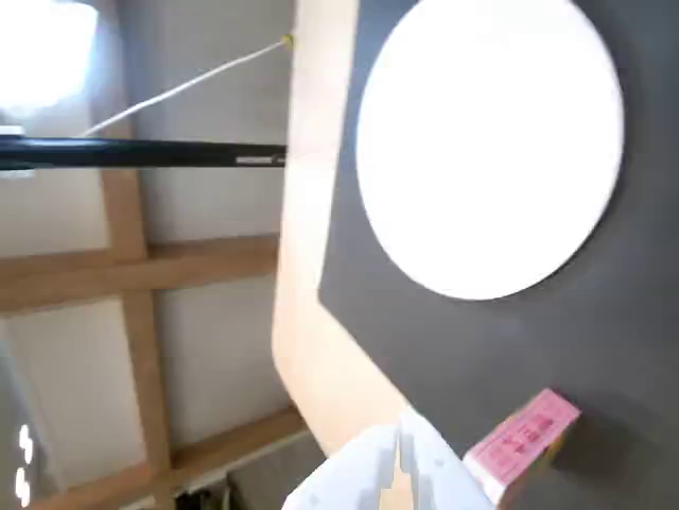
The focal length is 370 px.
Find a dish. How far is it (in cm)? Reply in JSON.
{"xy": [487, 143], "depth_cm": 21.4}
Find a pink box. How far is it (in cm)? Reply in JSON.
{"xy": [521, 443], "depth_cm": 18.3}
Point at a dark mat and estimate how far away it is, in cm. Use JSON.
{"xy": [594, 350], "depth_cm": 18.9}
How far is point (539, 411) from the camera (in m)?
0.199
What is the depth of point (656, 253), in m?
0.162
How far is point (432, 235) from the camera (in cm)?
25.6
